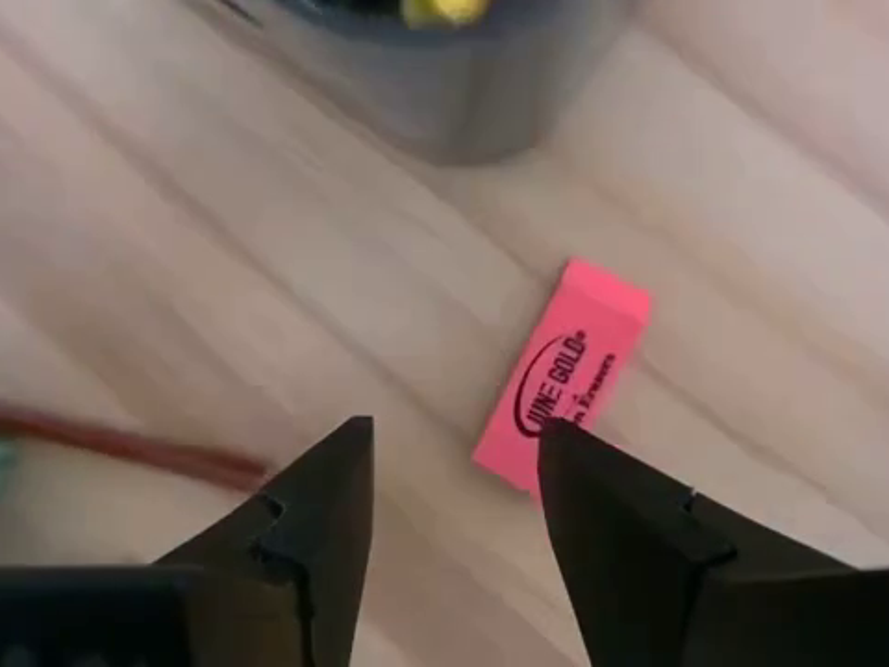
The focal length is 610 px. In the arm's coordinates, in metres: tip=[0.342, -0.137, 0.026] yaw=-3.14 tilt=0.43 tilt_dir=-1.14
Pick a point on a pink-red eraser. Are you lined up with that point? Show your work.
Pink-red eraser: at (560, 378)
Spot straight below the gripper: (477, 420)
Gap right in the image ~ 0.019 m
Gap up in the image ~ 0.010 m
Image right, in the arm's axes = (cos(yaw), sin(yaw)) = (cos(-3.14), sin(-3.14)) = (-1.000, -0.002)
Image up, in the arm's axes = (-sin(yaw), cos(yaw)) = (0.002, -1.000)
Move = gap right * image right + gap up * image up = 0.019 * (-1.000, -0.002) + 0.010 * (0.002, -1.000) = (-0.019, -0.010) m
Target = tip + move = (0.342, -0.137) + (-0.019, -0.010) = (0.323, -0.147) m
Distance to move = sqrt((-0.019)**2 + (-0.010)**2) = 0.021 m
Lined up (within 0.02 m)? 0.021 >= 0.02, so no
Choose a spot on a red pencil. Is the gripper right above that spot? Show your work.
Red pencil: at (39, 427)
Spot straight below the gripper: (477, 420)
Gap right in the image ~ -0.113 m
Gap up in the image ~ -0.004 m
Image right, in the arm's axes = (cos(yaw), sin(yaw)) = (cos(-3.14), sin(-3.14)) = (-1.000, -0.002)
Image up, in the arm's axes = (-sin(yaw), cos(yaw)) = (0.002, -1.000)
Move = gap right * image right + gap up * image up = -0.113 * (-1.000, -0.002) + (-0.004) * (0.002, -1.000) = (0.113, 0.004) m
Target = tip + move = (0.342, -0.137) + (0.113, 0.004) = (0.455, -0.133) m
Distance to move = sqrt(0.113**2 + 0.004**2) = 0.113 m
Lined up (within 0.02 m)? 0.113 >= 0.02, so no
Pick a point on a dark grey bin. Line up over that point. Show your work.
Dark grey bin: at (447, 67)
Spot straight below the gripper: (477, 420)
Gap right in the image ~ -0.006 m
Gap up in the image ~ 0.083 m
Image right, in the arm's axes = (cos(yaw), sin(yaw)) = (cos(-3.14), sin(-3.14)) = (-1.000, -0.002)
Image up, in the arm's axes = (-sin(yaw), cos(yaw)) = (0.002, -1.000)
Move = gap right * image right + gap up * image up = -0.006 * (-1.000, -0.002) + 0.083 * (0.002, -1.000) = (0.006, -0.083) m
Target = tip + move = (0.342, -0.137) + (0.006, -0.083) = (0.348, -0.220) m
Distance to move = sqrt(0.006**2 + (-0.083)**2) = 0.083 m
Lined up already (within 0.02 m)? 0.083 >= 0.02, so no
